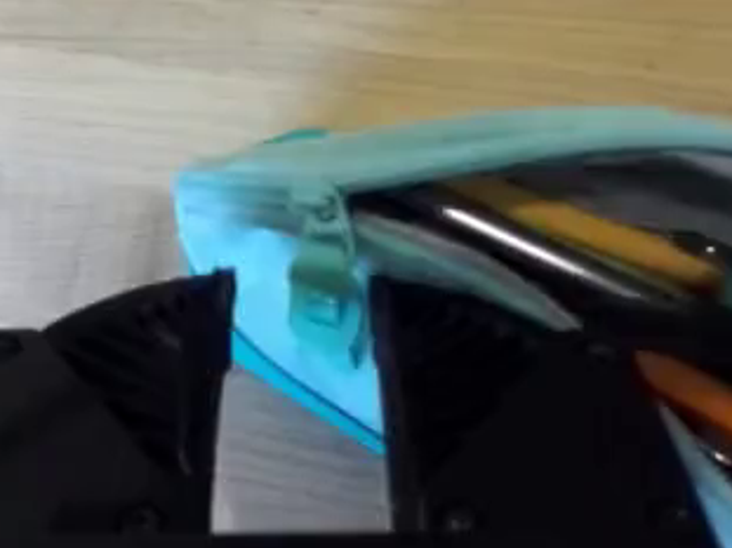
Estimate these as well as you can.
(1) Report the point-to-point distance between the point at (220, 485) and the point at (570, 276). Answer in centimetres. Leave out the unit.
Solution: 12.6
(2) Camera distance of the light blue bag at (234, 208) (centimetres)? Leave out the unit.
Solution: 21.7
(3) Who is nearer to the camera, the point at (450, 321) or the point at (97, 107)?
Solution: point at (450, 321)
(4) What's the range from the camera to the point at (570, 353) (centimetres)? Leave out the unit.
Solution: 14.6
